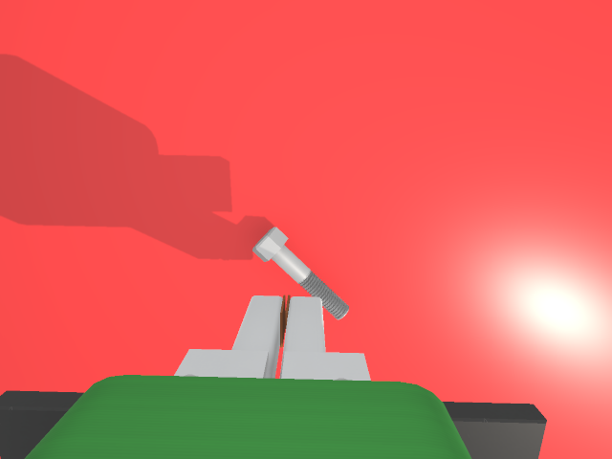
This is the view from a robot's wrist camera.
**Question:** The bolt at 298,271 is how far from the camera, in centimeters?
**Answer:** roughly 17.5 cm

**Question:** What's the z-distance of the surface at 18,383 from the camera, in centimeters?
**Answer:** roughly 20.5 cm

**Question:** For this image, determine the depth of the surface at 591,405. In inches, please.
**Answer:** roughly 8.0 in

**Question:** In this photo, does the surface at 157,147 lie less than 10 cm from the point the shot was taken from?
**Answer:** no

